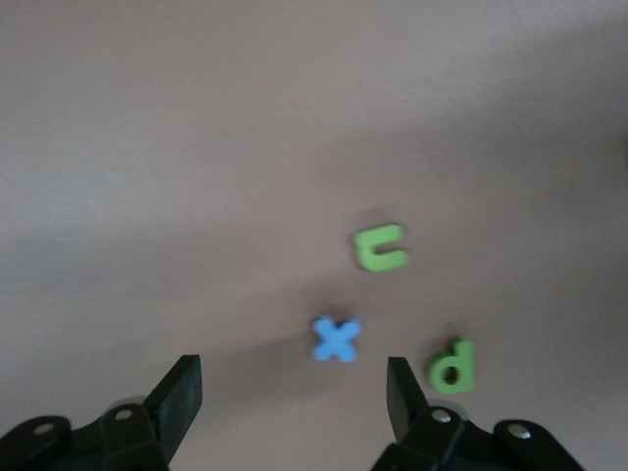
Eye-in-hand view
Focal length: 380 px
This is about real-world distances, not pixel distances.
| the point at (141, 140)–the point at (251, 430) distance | 0.176 m |
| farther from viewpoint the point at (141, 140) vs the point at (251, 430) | The point at (251, 430) |
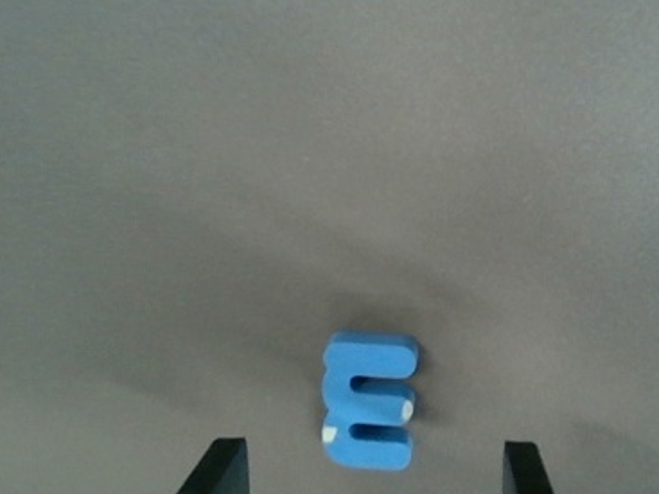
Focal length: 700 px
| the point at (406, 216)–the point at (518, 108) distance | 0.038 m |
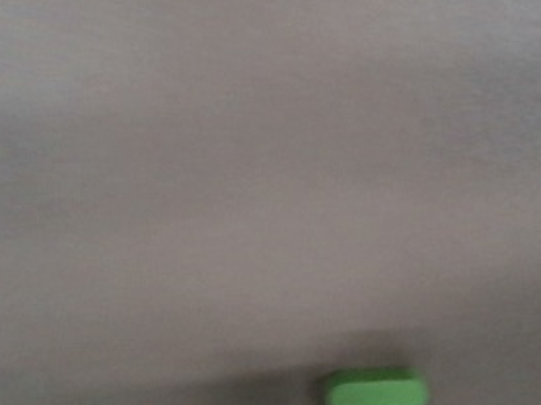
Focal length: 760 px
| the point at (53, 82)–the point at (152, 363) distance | 0.073 m |
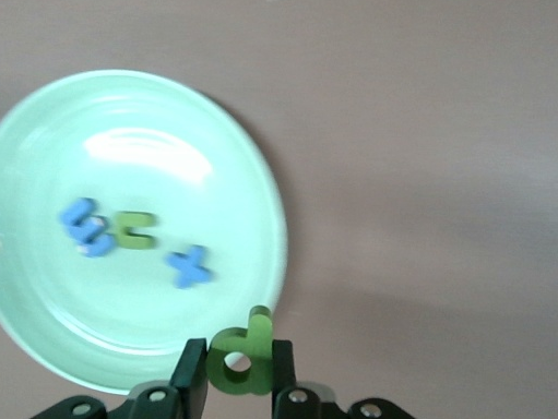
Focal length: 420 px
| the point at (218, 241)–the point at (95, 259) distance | 0.086 m |
